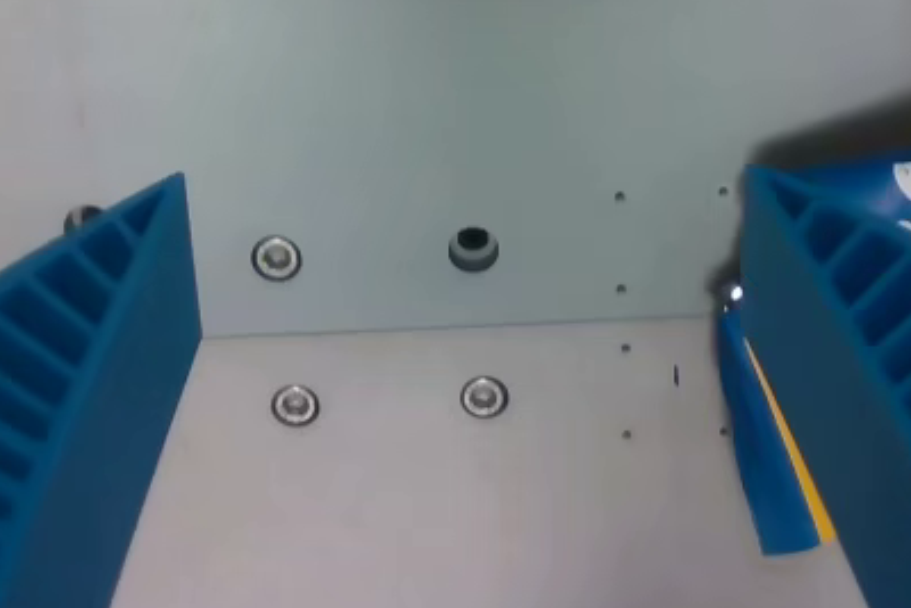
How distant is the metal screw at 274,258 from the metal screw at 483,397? Roughly 93 mm.
